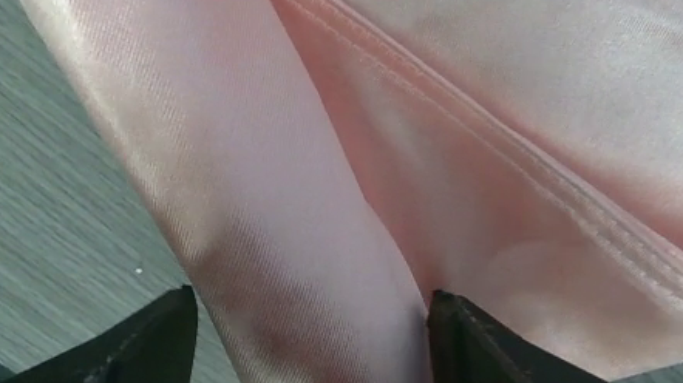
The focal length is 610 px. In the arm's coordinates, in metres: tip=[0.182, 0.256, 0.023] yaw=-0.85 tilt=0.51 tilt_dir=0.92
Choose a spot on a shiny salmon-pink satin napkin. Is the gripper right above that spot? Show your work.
Shiny salmon-pink satin napkin: pixel (518, 88)
Going straight down, the gripper lands at: (315, 308)
Gap right in the image ≈ 0.044 m
Gap up in the image ≈ 0.053 m
Image right, in the arm's axes = (cos(yaw), sin(yaw)) = (cos(-0.85), sin(-0.85)) = (0.660, -0.751)
Image up, in the arm's axes = (-sin(yaw), cos(yaw)) = (0.751, 0.660)
Move = gap right * image right + gap up * image up = 0.044 * (0.660, -0.751) + 0.053 * (0.751, 0.660) = (0.069, 0.002) m
New position = tip + move = (0.182, 0.256) + (0.069, 0.002) = (0.251, 0.258) m
Distance to move = sqrt(0.069^2 + 0.002^2) = 0.069 m
Lined up (within 0.02 m)? 0.069 >= 0.02, so no
